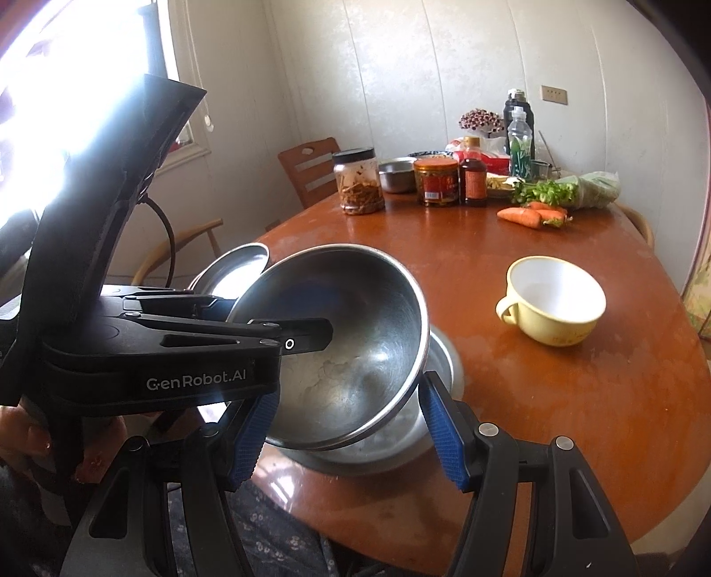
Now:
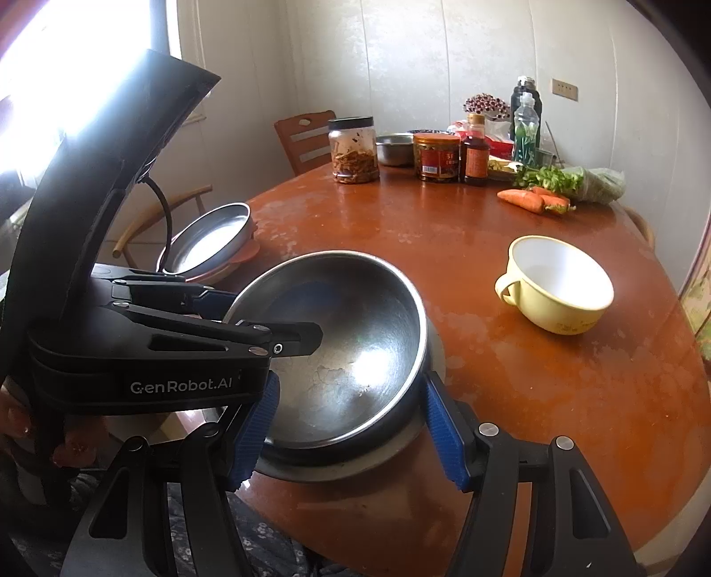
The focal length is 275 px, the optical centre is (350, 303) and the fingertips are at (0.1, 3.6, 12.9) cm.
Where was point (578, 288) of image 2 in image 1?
[573, 302]
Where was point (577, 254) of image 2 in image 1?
[571, 269]
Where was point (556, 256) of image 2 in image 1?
[551, 273]
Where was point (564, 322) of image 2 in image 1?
[559, 336]
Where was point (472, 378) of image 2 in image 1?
[478, 393]
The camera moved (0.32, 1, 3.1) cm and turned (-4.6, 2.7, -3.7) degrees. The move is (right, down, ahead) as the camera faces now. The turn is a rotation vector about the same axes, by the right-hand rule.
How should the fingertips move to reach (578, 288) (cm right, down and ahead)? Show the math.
In image 1: (573, 302)
Lens distortion: too large to triangulate
Depth by eye ≈ 20.8 cm
Right of the camera ≈ 23.2 cm
Down from the camera ≈ -1.5 cm
Offset = (right, down, depth) − fingertips = (23.2, -1.5, 20.8) − (0.1, 3.6, 12.9) = (23.1, -5.1, 7.9) cm
Between the fingers? no
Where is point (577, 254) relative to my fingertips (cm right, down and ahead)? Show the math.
In image 1: (571, 269)
Lens distortion: too large to triangulate
Depth by eye ≈ 20.9 cm
Right of the camera ≈ 23.6 cm
Down from the camera ≈ -5.1 cm
Offset = (right, down, depth) − fingertips = (23.6, -5.1, 20.9) − (0.1, 3.6, 12.9) = (23.5, -8.7, 8.0) cm
Between the fingers? no
